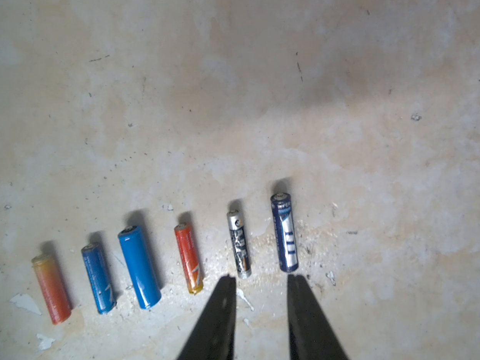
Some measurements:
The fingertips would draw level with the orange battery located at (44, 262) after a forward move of 5.0 centimeters.
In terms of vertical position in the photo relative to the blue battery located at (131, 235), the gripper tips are further down.
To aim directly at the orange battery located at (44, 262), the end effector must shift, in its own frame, down.
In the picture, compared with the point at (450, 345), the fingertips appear higher.
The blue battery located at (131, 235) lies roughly 9.9 centimeters from the fingertips.
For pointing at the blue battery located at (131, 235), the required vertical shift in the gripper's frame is down.
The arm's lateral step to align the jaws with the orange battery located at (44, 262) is 13.0 centimeters to the left.
